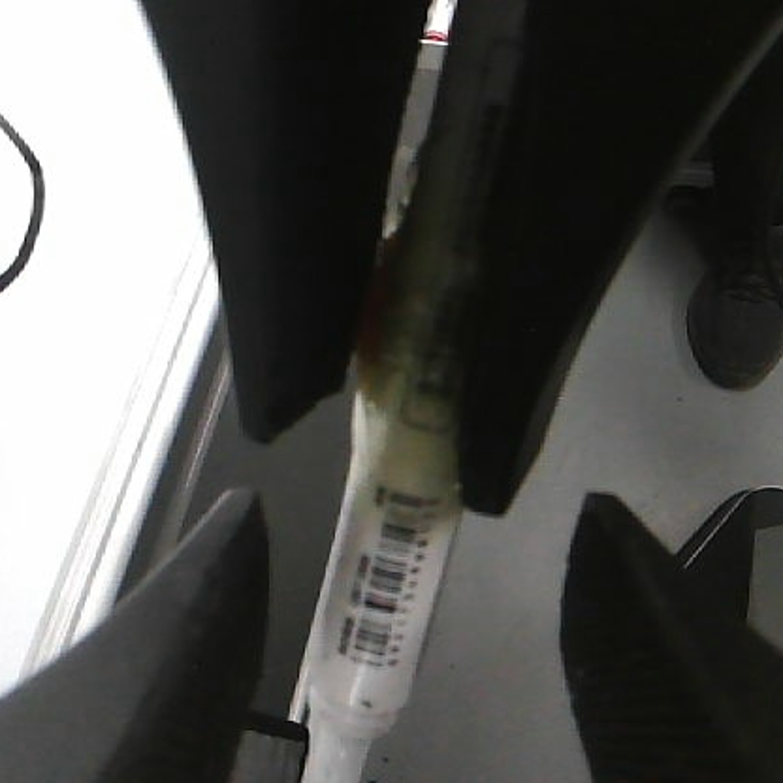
Q: How far is the marker at (383, 588) from the end effector fingertips? Reply in plain English.
A: Close to 11 millimeters.
